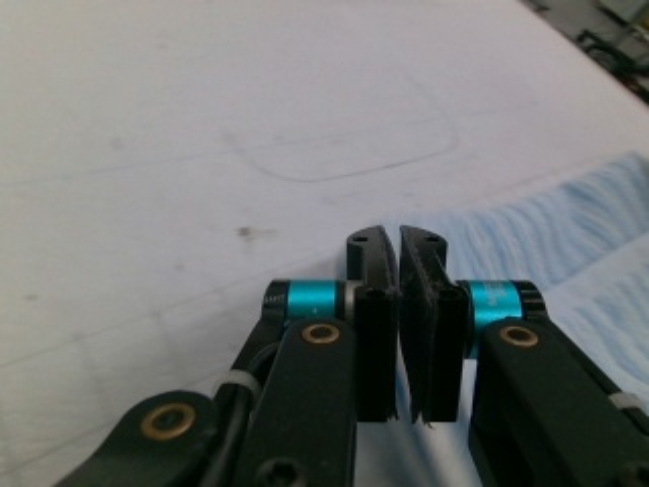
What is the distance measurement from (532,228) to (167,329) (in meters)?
0.18

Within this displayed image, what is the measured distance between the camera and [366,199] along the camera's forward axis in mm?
195

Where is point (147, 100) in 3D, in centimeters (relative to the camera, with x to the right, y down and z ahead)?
(-7.2, -5.9, 18.4)

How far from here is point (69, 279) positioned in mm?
128

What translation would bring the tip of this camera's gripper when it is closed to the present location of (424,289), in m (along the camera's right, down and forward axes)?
(0.003, 0.001, -0.030)

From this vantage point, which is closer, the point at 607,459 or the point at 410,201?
the point at 607,459

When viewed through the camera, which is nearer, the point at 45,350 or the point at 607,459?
the point at 607,459

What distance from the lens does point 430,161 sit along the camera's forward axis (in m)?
0.23

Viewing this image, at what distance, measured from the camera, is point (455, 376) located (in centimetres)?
8.0

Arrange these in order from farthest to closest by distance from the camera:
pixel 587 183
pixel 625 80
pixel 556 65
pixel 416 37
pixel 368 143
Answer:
pixel 625 80, pixel 556 65, pixel 416 37, pixel 587 183, pixel 368 143

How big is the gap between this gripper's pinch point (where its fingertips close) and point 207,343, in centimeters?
5.7

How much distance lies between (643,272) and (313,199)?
0.19 metres

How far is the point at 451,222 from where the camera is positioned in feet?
0.67

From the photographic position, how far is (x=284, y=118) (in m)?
0.21

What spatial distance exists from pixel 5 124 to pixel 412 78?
22.3cm

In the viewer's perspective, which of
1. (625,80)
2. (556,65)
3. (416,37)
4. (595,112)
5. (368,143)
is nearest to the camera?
(368,143)

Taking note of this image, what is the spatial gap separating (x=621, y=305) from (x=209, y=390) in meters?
0.20

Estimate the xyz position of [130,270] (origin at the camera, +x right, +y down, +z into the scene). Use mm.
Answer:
(-58, 8, 136)

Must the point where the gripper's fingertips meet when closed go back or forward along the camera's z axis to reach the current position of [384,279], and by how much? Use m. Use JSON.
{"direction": "back", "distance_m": 0.026}

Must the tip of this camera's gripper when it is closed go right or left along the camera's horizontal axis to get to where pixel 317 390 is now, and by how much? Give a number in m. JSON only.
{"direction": "left", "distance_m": 0.017}

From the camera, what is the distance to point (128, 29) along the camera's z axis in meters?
0.21

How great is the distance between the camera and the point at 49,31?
7.40 inches

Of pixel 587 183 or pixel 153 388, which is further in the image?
pixel 587 183

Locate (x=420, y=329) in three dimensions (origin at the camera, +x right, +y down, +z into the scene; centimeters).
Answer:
(1.8, 1.6, 8.2)

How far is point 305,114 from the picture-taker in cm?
21.7

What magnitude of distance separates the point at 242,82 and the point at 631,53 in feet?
12.62

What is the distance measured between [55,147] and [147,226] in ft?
0.14
